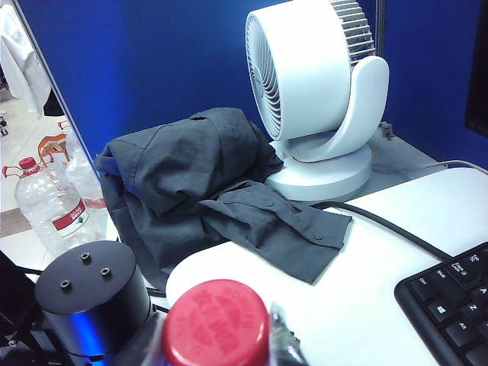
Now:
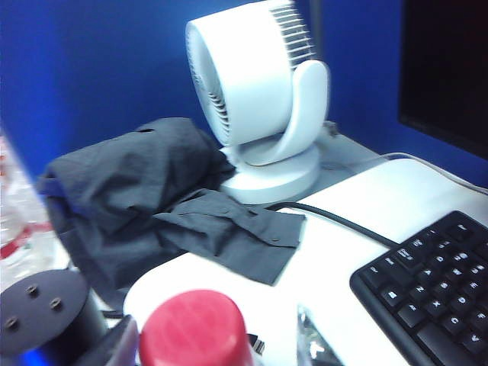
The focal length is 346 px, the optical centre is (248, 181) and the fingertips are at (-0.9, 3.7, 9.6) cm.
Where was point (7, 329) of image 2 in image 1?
[61, 290]
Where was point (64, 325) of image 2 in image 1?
[111, 294]
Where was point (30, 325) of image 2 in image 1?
[81, 289]
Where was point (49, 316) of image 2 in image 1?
[98, 283]
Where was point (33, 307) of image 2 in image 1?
[85, 273]
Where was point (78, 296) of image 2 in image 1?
[126, 269]
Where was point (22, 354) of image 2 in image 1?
[72, 315]
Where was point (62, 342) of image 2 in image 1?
[107, 310]
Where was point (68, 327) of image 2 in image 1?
[114, 296]
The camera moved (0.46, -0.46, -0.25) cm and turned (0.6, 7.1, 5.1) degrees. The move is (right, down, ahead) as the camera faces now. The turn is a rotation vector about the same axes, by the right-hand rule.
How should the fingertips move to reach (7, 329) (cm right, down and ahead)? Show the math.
Match in image 1: (61, 290)
Lens distortion: small
Corrected for the turn = (61, 290) rotated by (-0.6, -7.1, -5.1) degrees = (12, 322)
Shift in y = 322 - 329 = -7 px, too small to triangulate
Estimated depth ≈ 19.2 cm
Right of the camera = (x - centre x) · depth / focal length = (7 - 248) · 19.2 / 346 = -13.4 cm
Down from the camera = (y - centre y) · depth / focal length = (329 - 181) · 19.2 / 346 = 8.2 cm
Offset = (right, down, depth) - fingertips = (-13.4, 8.2, 19.2) - (-0.9, 3.7, 9.6) = (-12.5, 4.5, 9.6) cm
Would closing now pinch that exact spot? no
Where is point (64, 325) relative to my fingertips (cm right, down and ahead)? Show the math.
Match in image 1: (111, 294)
Lens distortion: small
Corrected for the turn = (111, 294) rotated by (-0.6, -7.1, -5.1) degrees = (70, 319)
Shift in x = 70 - 64 = 6 px, too small to triangulate
Estimated depth ≈ 19.3 cm
Right of the camera = (x - centre x) · depth / focal length = (64 - 248) · 19.3 / 346 = -10.3 cm
Down from the camera = (y - centre y) · depth / focal length = (325 - 181) · 19.3 / 346 = 8.0 cm
Offset = (right, down, depth) - fingertips = (-10.3, 8.0, 19.3) - (-0.9, 3.7, 9.6) = (-9.4, 4.3, 9.7) cm
Would closing now pinch that exact spot? no
